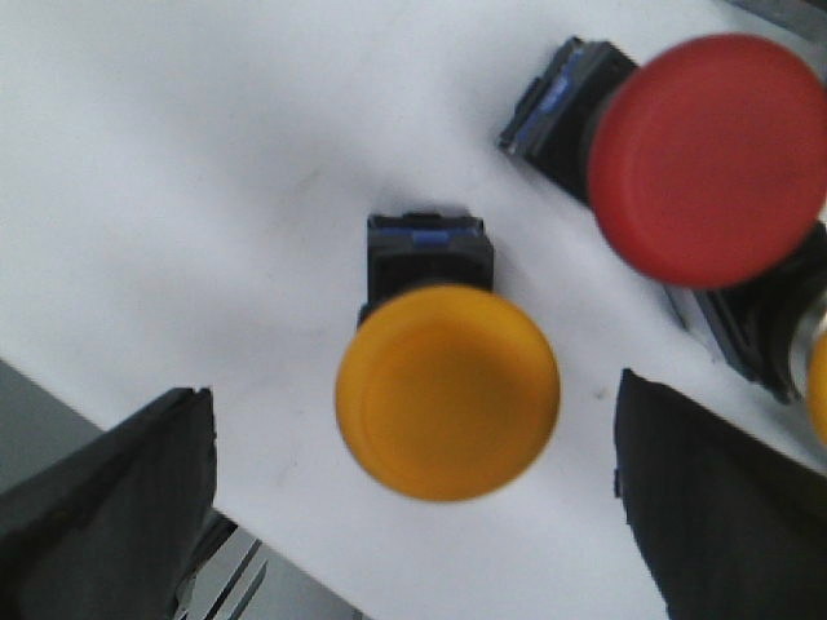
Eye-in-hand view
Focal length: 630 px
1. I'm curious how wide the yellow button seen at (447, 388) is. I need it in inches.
1.5
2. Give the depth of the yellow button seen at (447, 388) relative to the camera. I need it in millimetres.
104
